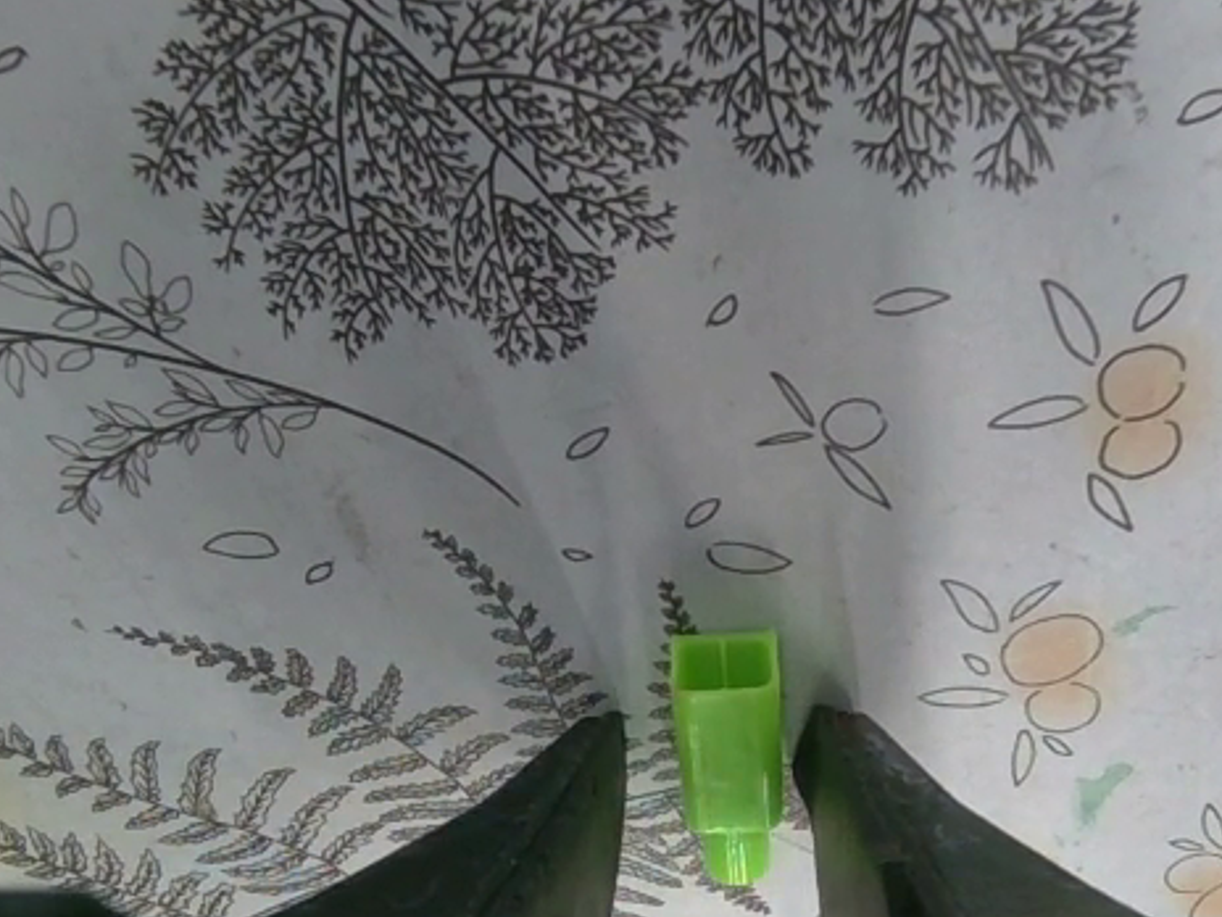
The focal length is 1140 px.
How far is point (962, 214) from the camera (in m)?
0.113
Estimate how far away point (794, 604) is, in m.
0.139
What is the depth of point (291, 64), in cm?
10.4
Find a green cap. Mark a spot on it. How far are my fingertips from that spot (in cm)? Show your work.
Where the fingertips would meet: pixel (710, 737), depth ≈ 14.9 cm
Green cap: pixel (722, 718), depth ≈ 13.5 cm
Forward = object depth - fingertip depth = 13.5 - 14.9 = -1.4 cm
Right of the fingertips ≈ 0.2 cm
Down from the fingertips ≈ -0.4 cm
Total distance = sqrt(forward^2 + right^2 + down^2) = sqrt((-1.4)^2 + 0.2^2 + (-0.4)^2) = 1.5 cm
